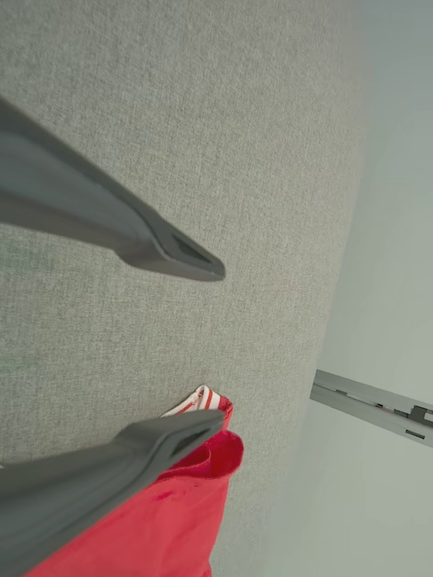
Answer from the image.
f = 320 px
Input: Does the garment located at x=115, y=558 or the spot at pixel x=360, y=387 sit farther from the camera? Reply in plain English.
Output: The spot at pixel x=360, y=387 is further.
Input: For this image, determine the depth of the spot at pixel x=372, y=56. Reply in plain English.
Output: That's 0.714m.
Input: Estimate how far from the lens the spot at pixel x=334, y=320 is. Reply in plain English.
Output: 0.705m.
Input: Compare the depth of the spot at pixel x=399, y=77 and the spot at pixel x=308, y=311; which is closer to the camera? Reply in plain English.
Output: The nearer one is the spot at pixel x=308, y=311.
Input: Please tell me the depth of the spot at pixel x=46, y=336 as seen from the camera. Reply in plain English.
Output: Somewhere near 0.164m.
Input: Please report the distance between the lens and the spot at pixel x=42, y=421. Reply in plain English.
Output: 0.165m, roughly.
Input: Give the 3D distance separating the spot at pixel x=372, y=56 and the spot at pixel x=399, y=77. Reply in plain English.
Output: Around 0.083m, point to point.
